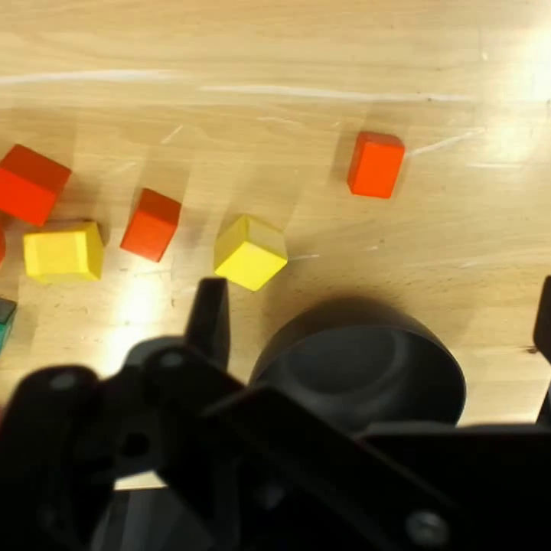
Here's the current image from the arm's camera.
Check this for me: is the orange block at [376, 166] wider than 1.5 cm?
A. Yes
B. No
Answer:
A
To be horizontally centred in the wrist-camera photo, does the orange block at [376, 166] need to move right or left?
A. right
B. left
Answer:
B
